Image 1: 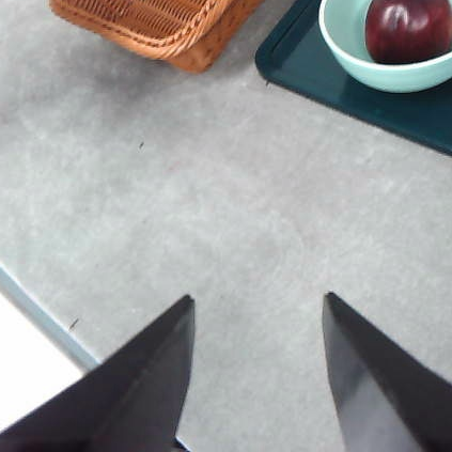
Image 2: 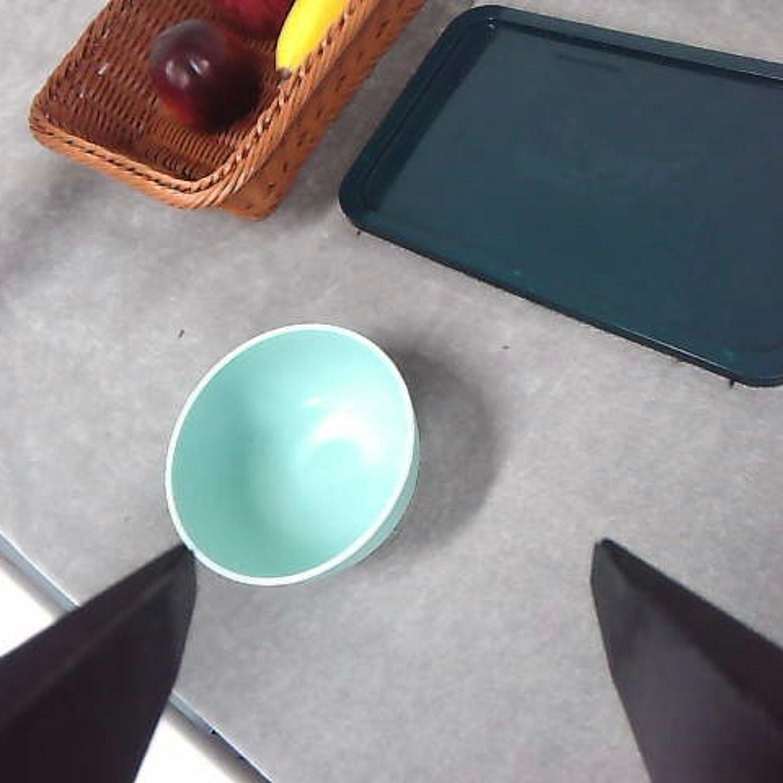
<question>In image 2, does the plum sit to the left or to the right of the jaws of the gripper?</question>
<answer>Left.</answer>
